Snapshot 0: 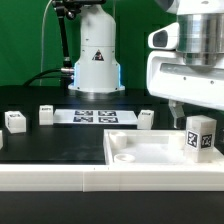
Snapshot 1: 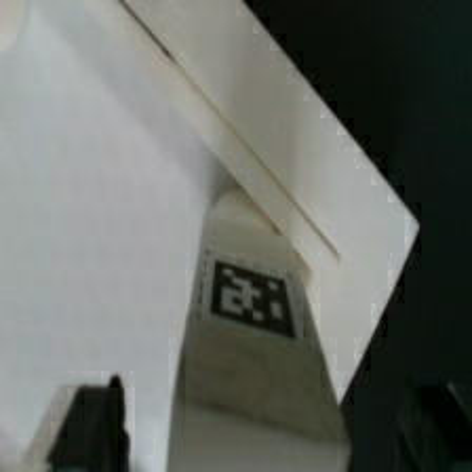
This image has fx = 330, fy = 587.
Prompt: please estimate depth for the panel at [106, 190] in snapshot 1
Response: approximately 14.0 cm

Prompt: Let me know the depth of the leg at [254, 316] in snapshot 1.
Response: approximately 7.7 cm

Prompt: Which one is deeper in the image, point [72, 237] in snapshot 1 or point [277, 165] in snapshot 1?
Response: point [72, 237] in snapshot 1

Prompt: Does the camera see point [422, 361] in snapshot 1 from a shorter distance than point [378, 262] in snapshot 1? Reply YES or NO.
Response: NO

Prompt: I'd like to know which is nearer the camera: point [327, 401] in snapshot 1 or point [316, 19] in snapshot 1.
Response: point [327, 401] in snapshot 1

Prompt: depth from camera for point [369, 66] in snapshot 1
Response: approximately 13.4 cm

